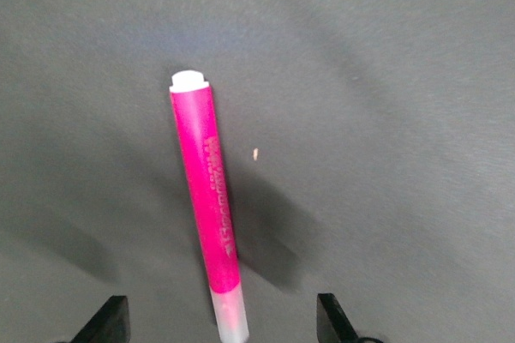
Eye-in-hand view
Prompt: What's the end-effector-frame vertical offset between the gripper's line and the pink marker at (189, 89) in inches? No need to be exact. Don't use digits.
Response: Four inches up

